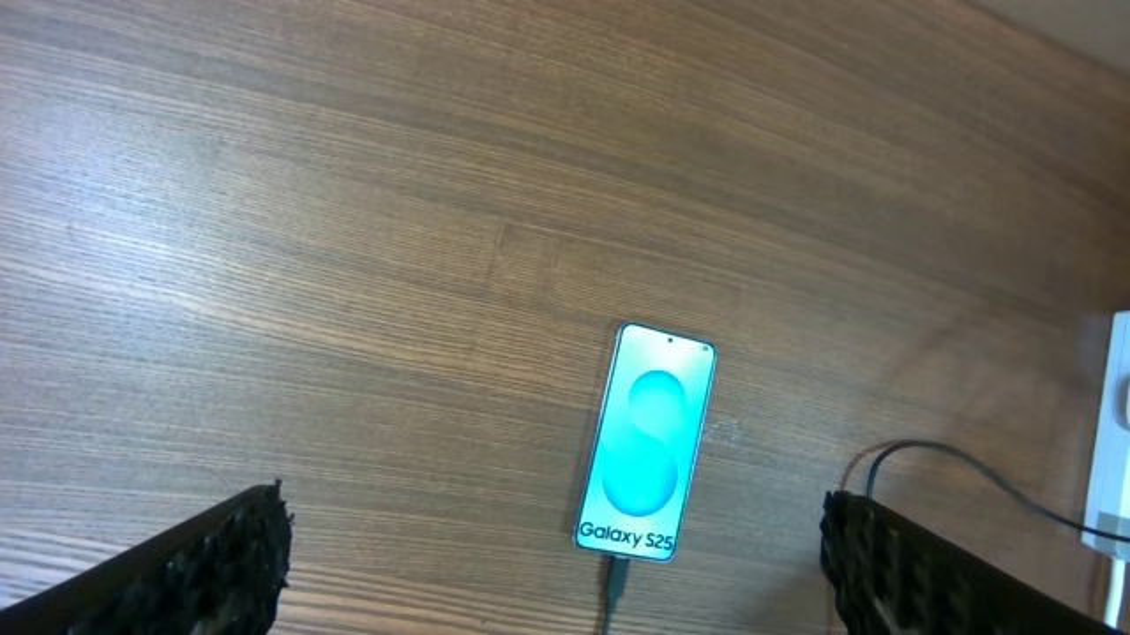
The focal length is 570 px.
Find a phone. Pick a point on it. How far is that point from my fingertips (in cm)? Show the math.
Where the fingertips would meet: pixel (560, 521), depth: about 9.5 cm
Phone: pixel (661, 371), depth: about 37.5 cm
Ahead = object depth - fingertip depth = 37.5 - 9.5 = 28.0 cm
Right of the fingertips: about 6.3 cm
Down from the fingertips: about 0.0 cm
Distance = sqrt(ahead^2 + right^2 + down^2) = sqrt(28.0^2 + 6.3^2 + 0.0^2) = 28.7 cm
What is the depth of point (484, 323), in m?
0.356
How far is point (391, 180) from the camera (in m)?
0.345
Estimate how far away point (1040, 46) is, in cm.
49.2
